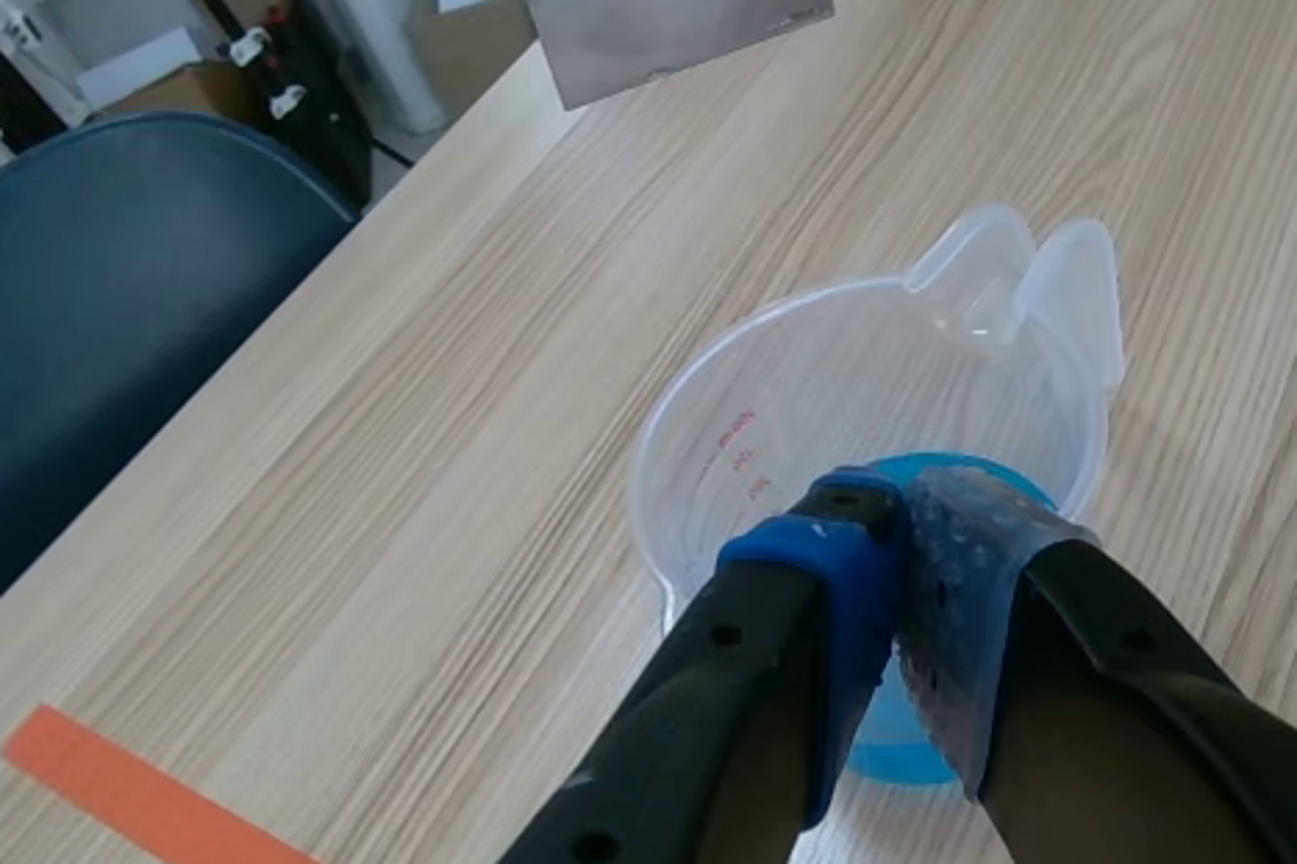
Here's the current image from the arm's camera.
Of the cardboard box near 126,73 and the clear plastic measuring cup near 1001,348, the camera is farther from the cardboard box.
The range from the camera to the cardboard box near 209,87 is 177.5 cm.
